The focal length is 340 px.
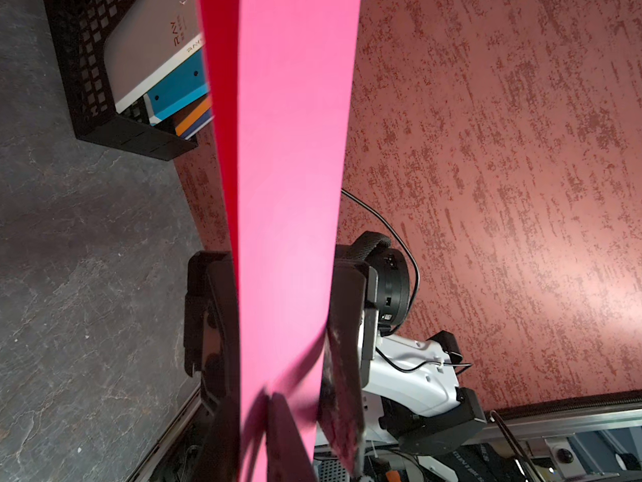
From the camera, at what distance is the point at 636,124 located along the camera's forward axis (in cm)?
70.7

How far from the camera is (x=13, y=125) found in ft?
1.270

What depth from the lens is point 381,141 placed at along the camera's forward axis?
2.479 feet

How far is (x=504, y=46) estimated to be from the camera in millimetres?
701

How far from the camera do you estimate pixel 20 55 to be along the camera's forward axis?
0.421 meters

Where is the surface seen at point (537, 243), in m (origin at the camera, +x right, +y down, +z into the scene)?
(0.403, 0.000, 0.762)

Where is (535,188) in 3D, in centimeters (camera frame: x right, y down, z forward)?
(39.5, -9.8, 74.3)

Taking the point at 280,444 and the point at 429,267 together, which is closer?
the point at 280,444

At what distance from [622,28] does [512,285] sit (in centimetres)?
45.5

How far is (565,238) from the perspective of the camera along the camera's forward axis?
0.755 m

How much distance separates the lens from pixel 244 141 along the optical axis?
0.058 meters

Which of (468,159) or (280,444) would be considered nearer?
(280,444)

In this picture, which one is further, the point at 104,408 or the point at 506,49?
the point at 506,49

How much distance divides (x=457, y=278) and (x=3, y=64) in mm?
873

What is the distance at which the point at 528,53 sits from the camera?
2.296 ft

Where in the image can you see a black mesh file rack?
(95, 47)

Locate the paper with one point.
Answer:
(286, 126)

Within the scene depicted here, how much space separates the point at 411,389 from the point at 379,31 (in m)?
0.635

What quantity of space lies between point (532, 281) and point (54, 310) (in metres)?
0.838
